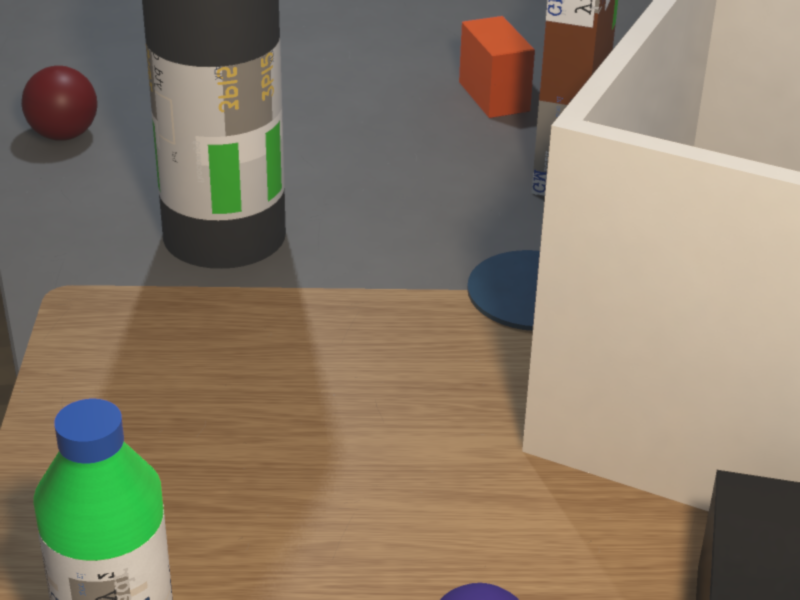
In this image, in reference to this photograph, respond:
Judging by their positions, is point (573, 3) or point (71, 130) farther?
point (71, 130)

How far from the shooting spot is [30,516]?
83.1cm

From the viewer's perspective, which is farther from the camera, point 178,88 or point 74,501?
point 178,88

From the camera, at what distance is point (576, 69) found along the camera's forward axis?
1.053 meters

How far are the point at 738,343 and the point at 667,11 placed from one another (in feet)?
0.701

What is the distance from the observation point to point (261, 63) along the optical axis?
95.9 centimetres

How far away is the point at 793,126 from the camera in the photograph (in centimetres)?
101.3

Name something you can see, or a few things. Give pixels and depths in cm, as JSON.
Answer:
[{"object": "bottle", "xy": [101, 512], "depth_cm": 67.5}, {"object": "block", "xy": [496, 66], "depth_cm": 119.0}]

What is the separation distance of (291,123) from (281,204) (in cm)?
17.9

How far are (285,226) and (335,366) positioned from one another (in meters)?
0.159

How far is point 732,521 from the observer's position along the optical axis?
735 millimetres

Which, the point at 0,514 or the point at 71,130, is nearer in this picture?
the point at 0,514

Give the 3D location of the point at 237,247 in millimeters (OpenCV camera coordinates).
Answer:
(-112, -36, 1026)

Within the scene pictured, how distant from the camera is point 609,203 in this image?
0.765m

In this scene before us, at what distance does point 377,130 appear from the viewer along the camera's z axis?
119.7 cm

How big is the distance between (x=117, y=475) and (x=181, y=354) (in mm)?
279

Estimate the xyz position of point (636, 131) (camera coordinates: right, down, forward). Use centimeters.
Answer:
(14.0, -9.9, 87.8)

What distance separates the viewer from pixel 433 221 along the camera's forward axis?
108.8 cm
